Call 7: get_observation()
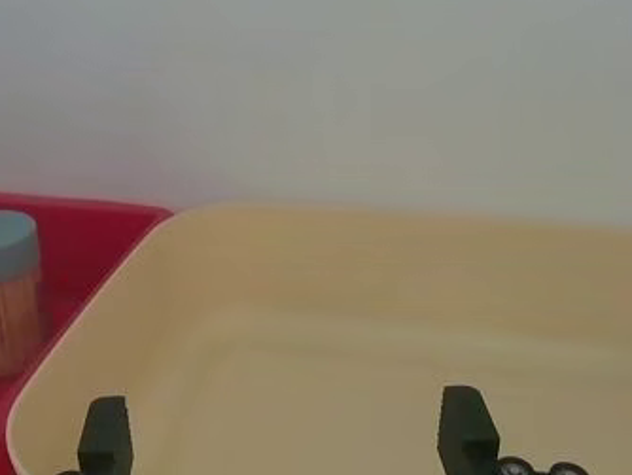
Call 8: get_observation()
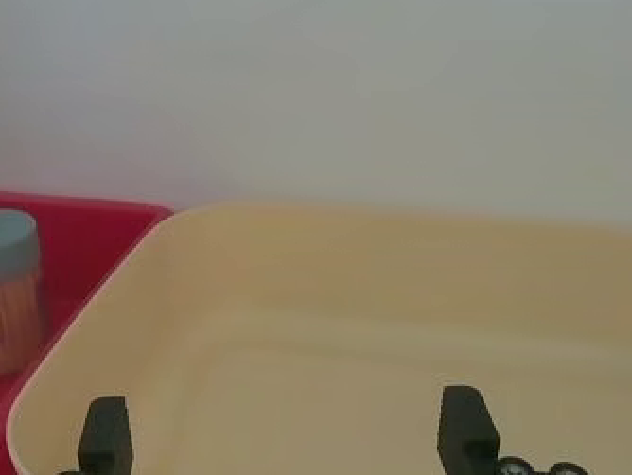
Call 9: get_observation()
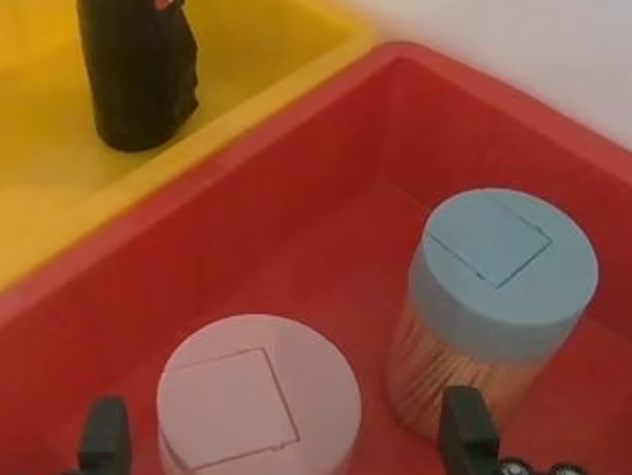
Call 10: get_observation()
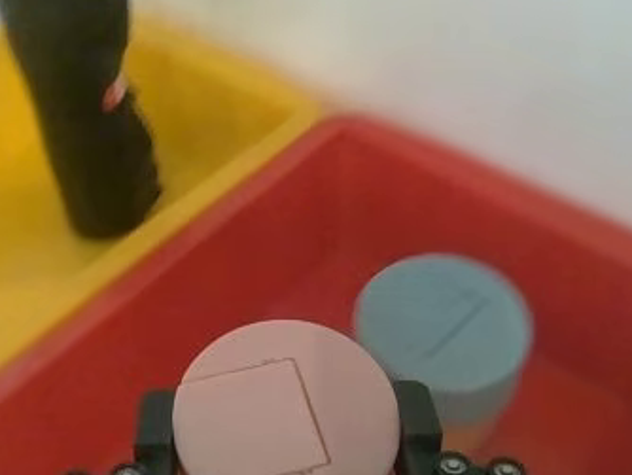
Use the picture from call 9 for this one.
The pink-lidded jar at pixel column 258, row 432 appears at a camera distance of 17.4 centimeters.
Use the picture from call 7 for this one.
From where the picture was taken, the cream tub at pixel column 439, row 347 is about 44.6 centimeters away.
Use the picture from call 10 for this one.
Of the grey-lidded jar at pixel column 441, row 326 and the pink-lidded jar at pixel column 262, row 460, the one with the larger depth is the grey-lidded jar.
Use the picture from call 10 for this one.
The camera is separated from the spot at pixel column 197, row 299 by 27.7 centimeters.
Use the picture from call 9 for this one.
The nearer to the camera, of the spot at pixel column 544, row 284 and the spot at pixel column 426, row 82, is the spot at pixel column 544, row 284.
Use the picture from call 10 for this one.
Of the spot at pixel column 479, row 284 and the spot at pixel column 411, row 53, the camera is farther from the spot at pixel column 411, row 53.
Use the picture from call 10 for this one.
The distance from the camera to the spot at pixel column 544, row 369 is 30.6 centimeters.
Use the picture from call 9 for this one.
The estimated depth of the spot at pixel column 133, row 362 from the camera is 26.7 centimeters.
